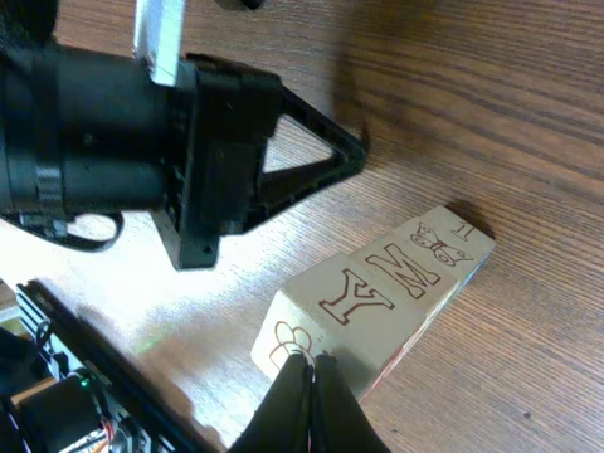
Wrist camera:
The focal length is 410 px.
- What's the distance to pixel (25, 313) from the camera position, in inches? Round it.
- 21 in
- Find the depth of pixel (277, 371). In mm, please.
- 107 mm
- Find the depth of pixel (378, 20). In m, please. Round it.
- 0.19 m
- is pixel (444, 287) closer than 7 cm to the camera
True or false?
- false
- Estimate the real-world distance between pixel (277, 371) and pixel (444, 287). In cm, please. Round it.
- 6 cm
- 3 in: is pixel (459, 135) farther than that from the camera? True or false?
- true
